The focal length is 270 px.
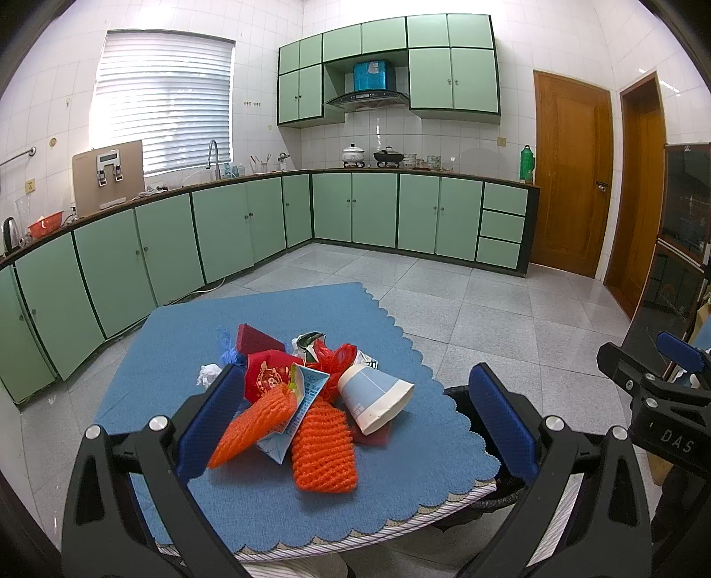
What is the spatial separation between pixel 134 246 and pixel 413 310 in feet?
5.75

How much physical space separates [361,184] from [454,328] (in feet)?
5.31

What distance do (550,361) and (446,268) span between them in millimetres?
1256

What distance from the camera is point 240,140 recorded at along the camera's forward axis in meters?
2.26

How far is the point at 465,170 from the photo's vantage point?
2.38m

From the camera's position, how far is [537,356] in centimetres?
114.3

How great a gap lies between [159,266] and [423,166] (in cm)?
224.3

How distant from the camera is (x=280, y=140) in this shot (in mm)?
2736

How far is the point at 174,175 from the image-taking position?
1744 millimetres

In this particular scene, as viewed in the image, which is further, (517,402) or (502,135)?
(502,135)

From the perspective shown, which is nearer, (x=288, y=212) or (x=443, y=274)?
(x=443, y=274)

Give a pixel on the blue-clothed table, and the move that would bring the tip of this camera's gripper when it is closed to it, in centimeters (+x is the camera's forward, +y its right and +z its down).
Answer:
[178,338], offset (34.2, -37.3, 6.3)

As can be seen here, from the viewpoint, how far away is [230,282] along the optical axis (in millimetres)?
2007

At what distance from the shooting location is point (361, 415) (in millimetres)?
285

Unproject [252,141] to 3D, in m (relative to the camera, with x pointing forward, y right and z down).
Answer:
(2.393, -1.108, -1.570)

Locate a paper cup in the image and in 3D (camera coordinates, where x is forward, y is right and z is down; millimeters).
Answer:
(376,398), at (294, 20, 121)

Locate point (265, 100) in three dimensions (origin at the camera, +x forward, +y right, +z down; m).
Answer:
(2.343, -1.025, -2.099)

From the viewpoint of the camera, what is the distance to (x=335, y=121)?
8.766ft
